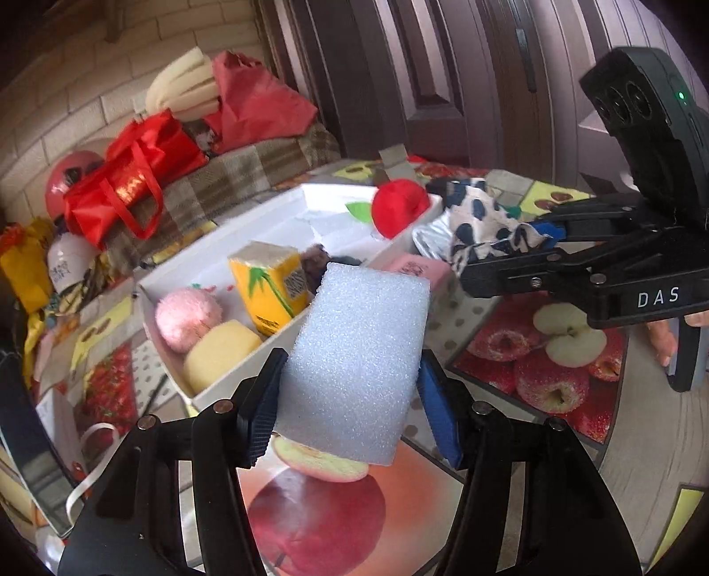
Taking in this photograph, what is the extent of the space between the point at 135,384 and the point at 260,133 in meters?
0.663

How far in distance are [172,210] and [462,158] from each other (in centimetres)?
80.7

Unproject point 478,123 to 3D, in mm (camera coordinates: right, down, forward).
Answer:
(337, -439, 567)

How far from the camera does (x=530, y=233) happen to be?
10.4 centimetres

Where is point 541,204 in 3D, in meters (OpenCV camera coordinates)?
(0.265, -0.118, 0.299)

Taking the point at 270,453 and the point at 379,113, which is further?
the point at 379,113

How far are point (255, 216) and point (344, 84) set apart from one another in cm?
62.8

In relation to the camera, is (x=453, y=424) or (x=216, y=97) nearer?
(x=453, y=424)

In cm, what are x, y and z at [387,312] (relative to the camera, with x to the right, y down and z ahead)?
(1.5, 0.9, 11.6)

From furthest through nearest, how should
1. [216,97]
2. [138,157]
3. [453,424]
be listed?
[216,97] > [138,157] > [453,424]

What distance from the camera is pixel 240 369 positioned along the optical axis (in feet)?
0.471

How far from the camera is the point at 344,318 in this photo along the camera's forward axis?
115mm

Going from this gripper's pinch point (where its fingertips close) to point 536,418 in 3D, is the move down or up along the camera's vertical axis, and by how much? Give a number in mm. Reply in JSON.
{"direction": "down", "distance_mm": 37}

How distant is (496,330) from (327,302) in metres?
0.128

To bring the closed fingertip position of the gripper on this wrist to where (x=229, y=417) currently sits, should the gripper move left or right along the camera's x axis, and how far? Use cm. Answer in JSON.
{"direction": "left", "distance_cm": 3.6}

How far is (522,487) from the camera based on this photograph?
0.086 m

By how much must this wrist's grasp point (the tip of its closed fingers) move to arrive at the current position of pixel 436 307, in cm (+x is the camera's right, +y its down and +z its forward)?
(6.7, -2.1, 7.6)

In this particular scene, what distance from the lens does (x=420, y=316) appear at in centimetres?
11.5

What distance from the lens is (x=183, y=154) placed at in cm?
53.7

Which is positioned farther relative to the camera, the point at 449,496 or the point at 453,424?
the point at 449,496

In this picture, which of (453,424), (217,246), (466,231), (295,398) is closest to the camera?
(453,424)

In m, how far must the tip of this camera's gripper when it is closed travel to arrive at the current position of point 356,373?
0.031

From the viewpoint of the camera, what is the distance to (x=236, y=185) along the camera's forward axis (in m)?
0.640

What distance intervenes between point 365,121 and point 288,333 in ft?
2.805

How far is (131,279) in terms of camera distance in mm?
417

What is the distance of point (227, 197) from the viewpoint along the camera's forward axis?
639mm

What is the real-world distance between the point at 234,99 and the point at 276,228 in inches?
18.61
